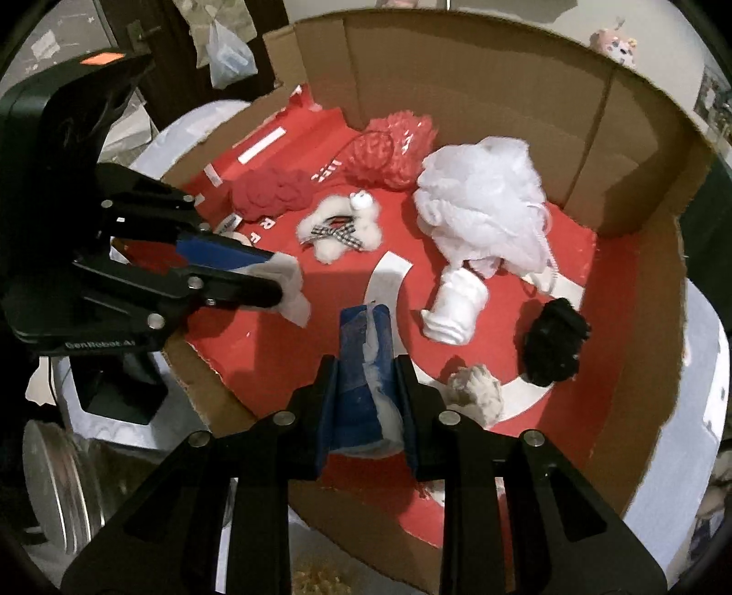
[request] Camera distance of the point at x=459, y=236?
A) 14.5 centimetres
B) 55.8 centimetres
C) 22.7 centimetres
D) 35.6 centimetres
[reply] A)
[request] Depth reading at the point at x=230, y=364?
A) 16.2 centimetres
B) 3.4 centimetres
C) 9.6 centimetres
D) 5.7 centimetres
[reply] A)
[request] From where the camera stands, is the point at x=401, y=81 or the point at x=404, y=329 closer?
A) the point at x=401, y=81
B) the point at x=404, y=329
[reply] B)
[request] Which one is less deep in the scene, the point at x=460, y=245 or the point at x=217, y=129?
A) the point at x=217, y=129
B) the point at x=460, y=245
[reply] B)
